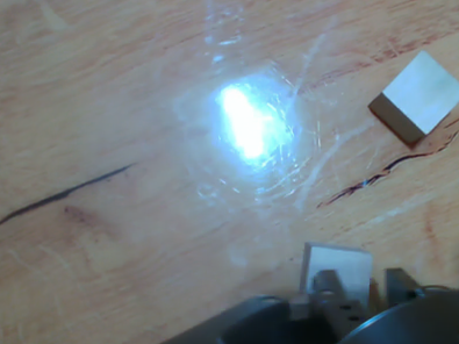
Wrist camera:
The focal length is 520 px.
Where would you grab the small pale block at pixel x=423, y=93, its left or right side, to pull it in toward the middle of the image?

Left.

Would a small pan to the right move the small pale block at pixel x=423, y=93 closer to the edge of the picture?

No.

